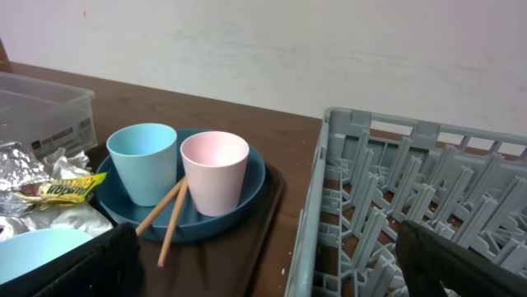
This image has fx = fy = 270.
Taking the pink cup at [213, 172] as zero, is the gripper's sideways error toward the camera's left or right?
right
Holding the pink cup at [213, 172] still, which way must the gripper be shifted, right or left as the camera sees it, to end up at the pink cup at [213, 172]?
left
